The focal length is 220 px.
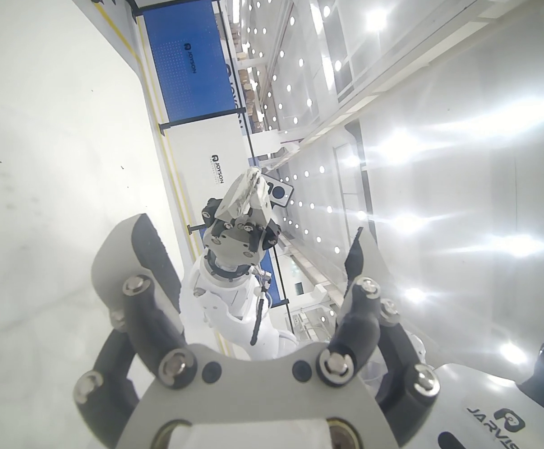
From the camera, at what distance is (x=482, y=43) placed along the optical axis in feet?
7.540

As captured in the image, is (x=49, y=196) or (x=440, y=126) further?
(x=440, y=126)

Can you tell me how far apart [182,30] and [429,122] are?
3.673 meters

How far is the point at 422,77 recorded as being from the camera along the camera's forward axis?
311.6 centimetres

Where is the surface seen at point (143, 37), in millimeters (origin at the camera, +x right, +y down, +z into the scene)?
(-1613, -2350, 2485)

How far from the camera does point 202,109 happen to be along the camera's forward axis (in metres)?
2.758

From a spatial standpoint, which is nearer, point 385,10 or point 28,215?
point 28,215

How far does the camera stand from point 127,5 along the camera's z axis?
87.92 inches

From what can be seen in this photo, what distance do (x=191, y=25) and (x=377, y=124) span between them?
3.466m

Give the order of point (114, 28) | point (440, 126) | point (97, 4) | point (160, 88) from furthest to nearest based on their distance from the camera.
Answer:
1. point (440, 126)
2. point (160, 88)
3. point (114, 28)
4. point (97, 4)

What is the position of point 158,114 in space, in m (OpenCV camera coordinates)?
(-1.482, -1.438, 2.710)

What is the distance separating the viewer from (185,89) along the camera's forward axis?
2682 millimetres

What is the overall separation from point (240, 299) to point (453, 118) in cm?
393.6

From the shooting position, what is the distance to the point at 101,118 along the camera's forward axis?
1.175 ft

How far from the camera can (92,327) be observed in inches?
9.87

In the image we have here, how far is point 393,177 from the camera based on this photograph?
4077 millimetres

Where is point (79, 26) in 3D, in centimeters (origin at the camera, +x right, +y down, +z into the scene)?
(-32.7, -33.6, 31.5)

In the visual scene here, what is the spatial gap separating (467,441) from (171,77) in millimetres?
3563

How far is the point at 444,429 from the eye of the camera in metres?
0.268

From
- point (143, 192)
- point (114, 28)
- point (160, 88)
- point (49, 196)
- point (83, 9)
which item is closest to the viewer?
point (49, 196)

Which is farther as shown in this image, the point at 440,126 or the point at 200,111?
the point at 440,126

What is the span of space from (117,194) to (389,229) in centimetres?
489.2

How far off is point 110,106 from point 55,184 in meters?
0.254
